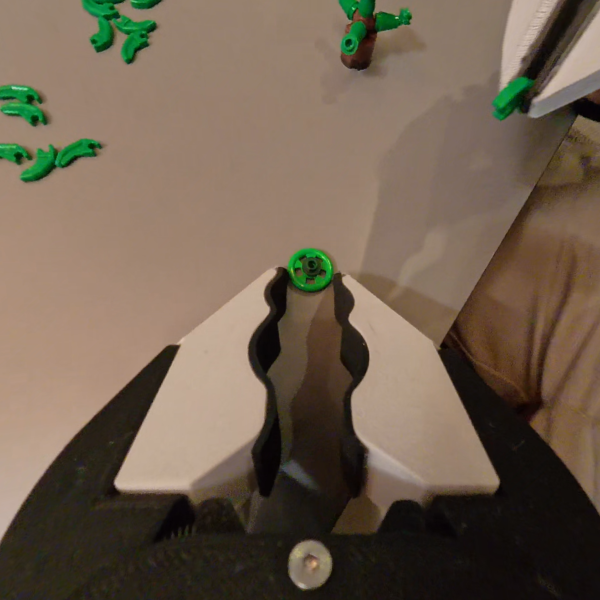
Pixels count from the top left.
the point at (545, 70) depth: 84 mm
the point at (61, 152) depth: 163 mm
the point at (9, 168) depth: 163 mm
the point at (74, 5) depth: 192 mm
